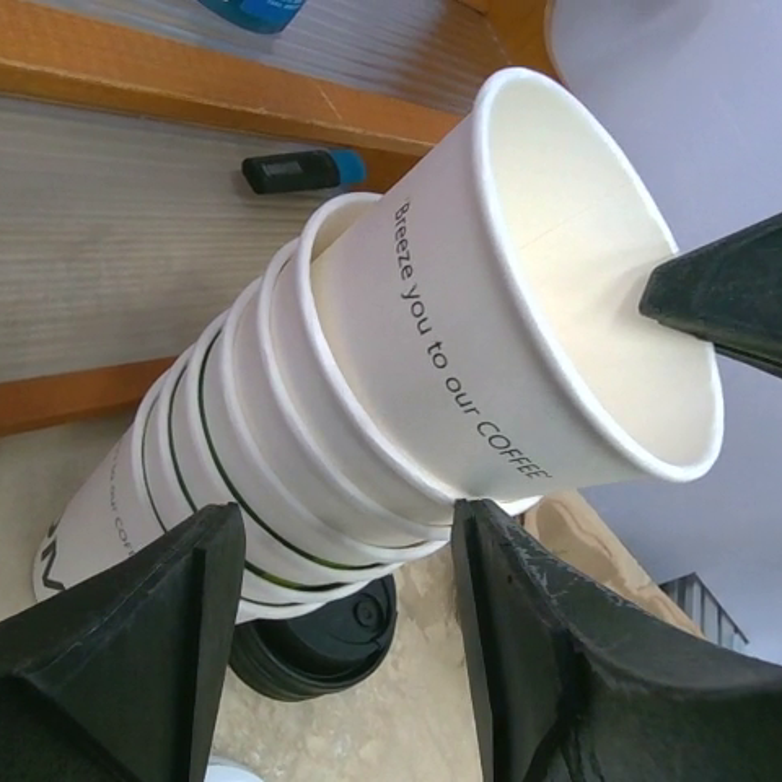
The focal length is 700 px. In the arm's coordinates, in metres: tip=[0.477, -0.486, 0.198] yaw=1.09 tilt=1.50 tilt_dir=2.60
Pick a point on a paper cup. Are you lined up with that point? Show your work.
Paper cup: at (536, 391)
Going straight down, the gripper lands at: (350, 516)
Error right in the image ≈ -0.004 m
Error up in the image ≈ 0.000 m
Image right, in the arm's axes = (cos(yaw), sin(yaw)) = (cos(1.09), sin(1.09)) = (0.462, 0.887)
Image up, in the arm's axes = (-sin(yaw), cos(yaw)) = (-0.887, 0.462)
Move = error right * image right + error up * image up = -0.004 * (0.462, 0.887) + 0.000 * (-0.887, 0.462) = (-0.002, -0.004) m
New position = tip + move = (0.477, -0.486) + (-0.002, -0.004) = (0.475, -0.490) m
Distance to move = sqrt((-0.002)^2 + (-0.004)^2) = 0.004 m
Lined up (within 0.02 m)? 0.004 < 0.02, so yes
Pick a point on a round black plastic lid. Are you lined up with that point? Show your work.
Round black plastic lid: at (302, 658)
Going straight down, the gripper lands at: (350, 516)
Error right in the image ≈ 0.091 m, after correcting for the viewing angle (in raw pixels, the point is left of the landing spot)
Error up in the image ≈ 0.022 m, after correcting for the viewing angle (in raw pixels, the point is below the landing spot)
Image right, in the arm's axes = (cos(yaw), sin(yaw)) = (cos(1.09), sin(1.09)) = (0.462, 0.887)
Image up, in the arm's axes = (-sin(yaw), cos(yaw)) = (-0.887, 0.462)
Move = error right * image right + error up * image up = 0.091 * (0.462, 0.887) + 0.022 * (-0.887, 0.462) = (0.023, 0.091) m
New position = tip + move = (0.477, -0.486) + (0.023, 0.091) = (0.500, -0.395) m
Distance to move = sqrt(0.023^2 + 0.091^2) = 0.094 m
Lined up (within 0.02 m)? 0.094 >= 0.02, so no
